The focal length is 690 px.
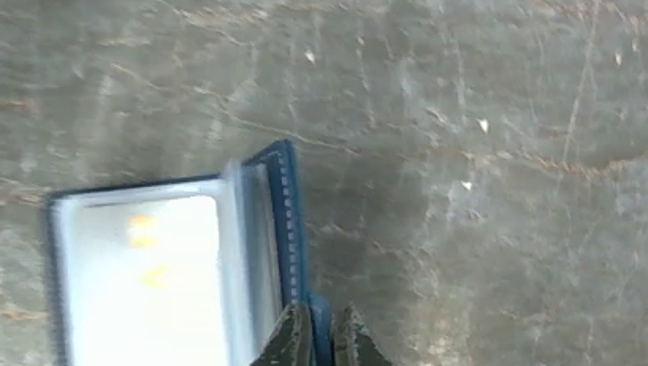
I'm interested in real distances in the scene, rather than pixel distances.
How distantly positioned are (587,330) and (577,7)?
12.4 cm

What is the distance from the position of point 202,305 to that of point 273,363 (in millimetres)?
151

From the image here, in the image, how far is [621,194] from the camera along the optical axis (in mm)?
259

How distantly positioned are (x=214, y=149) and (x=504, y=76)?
116 mm

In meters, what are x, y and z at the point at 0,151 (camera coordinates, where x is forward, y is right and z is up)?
(0.276, -0.129, 0.012)

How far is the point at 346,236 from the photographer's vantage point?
264 mm

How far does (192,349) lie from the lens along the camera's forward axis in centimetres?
25.0

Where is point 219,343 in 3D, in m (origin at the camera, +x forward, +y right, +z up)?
(0.249, -0.038, -0.059)

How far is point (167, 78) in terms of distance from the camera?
27.5 cm

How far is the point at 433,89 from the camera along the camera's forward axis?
0.268 meters

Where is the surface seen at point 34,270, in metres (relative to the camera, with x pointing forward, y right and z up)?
(0.270, -0.115, -0.035)

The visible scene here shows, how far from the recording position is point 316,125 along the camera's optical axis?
269 mm

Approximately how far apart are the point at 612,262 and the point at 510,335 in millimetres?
47

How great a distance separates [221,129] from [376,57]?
67 millimetres

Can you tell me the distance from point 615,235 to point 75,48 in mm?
223

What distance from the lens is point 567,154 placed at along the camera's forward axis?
262 millimetres

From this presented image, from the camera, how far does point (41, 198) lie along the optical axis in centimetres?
27.3

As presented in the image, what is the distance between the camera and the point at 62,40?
279mm
